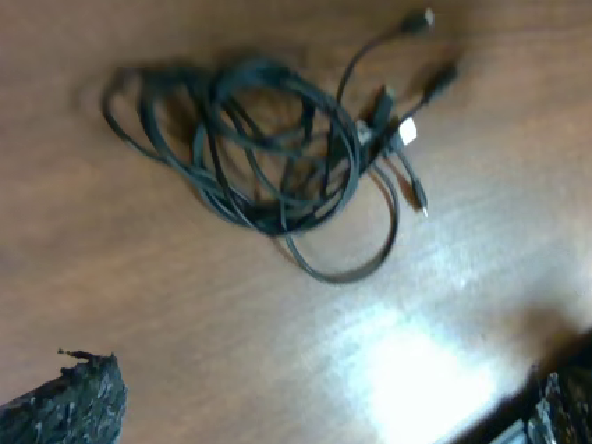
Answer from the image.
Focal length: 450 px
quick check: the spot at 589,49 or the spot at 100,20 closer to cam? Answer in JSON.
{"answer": "spot at 100,20"}

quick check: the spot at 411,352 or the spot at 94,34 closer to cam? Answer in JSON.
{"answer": "spot at 94,34"}

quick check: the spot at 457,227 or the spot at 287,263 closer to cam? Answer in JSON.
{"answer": "spot at 287,263"}

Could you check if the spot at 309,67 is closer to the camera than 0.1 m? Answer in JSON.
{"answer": false}

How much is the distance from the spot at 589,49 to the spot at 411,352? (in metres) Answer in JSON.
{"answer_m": 0.330}

